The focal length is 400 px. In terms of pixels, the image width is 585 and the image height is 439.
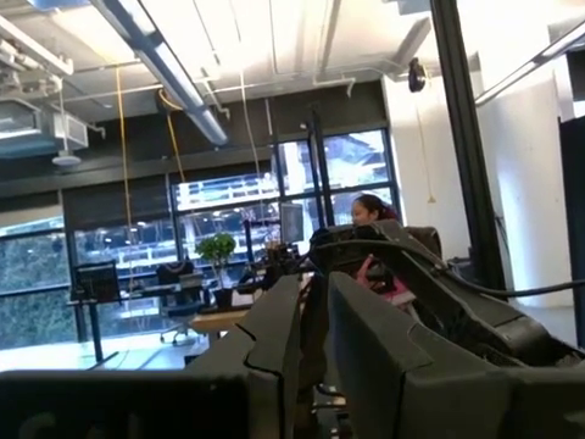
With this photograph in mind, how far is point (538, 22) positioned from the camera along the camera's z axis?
365.8 centimetres

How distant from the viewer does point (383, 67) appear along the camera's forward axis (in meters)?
4.644

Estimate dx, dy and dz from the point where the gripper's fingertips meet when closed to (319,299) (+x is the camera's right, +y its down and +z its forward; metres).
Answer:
(0.037, 0.104, 0.504)

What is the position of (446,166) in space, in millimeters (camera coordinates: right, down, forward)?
(1783, -616, 4662)

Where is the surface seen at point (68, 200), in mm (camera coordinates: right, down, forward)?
(-2685, -227, 4592)

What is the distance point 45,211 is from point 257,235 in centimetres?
257.2

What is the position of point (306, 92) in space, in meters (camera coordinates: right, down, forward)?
(0.166, -1.578, 4.914)

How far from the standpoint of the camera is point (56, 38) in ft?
10.559

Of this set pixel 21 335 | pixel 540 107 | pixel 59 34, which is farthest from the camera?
pixel 21 335

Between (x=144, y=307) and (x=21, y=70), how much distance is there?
2612 mm

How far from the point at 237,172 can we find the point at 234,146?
1.049 ft

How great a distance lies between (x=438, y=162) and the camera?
4671 mm

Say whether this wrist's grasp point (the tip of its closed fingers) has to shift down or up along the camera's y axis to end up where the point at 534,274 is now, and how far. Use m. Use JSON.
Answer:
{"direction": "down", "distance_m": 0.506}

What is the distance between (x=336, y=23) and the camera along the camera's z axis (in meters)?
3.707

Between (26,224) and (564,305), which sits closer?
(564,305)

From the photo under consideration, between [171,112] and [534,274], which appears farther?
[171,112]

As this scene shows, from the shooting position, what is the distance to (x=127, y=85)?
4.114 m

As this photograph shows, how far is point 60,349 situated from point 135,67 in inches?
125.97

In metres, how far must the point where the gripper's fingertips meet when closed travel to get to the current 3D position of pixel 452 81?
0.725

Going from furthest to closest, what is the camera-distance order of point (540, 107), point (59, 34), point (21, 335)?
point (21, 335) > point (540, 107) > point (59, 34)

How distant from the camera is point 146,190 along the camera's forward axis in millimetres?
4641

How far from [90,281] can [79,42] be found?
7.590 ft

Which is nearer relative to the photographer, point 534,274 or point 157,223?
point 534,274

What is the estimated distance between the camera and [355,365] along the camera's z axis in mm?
80

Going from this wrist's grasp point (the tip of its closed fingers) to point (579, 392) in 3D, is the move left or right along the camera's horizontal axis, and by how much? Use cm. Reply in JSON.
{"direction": "right", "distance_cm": 2.1}

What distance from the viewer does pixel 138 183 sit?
15.247 feet

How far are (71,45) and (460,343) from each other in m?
3.968
